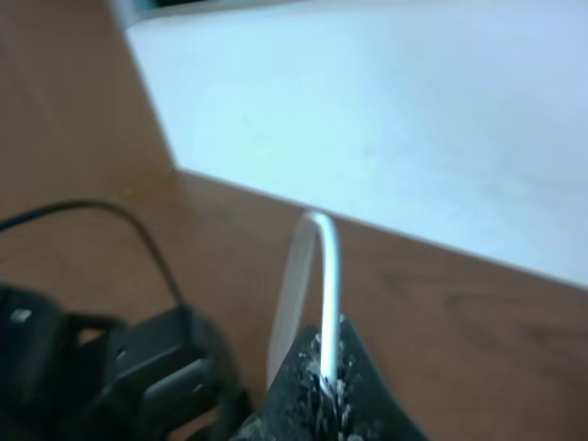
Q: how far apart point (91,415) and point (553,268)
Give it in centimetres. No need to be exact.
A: 54 cm.
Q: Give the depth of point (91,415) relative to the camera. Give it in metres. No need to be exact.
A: 0.23 m.
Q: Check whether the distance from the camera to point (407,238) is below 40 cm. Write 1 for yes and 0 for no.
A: 0
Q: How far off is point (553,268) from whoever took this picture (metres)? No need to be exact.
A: 0.51 m.
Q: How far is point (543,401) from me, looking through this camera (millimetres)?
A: 390 mm.
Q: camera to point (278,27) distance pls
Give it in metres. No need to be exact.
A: 0.62 m.
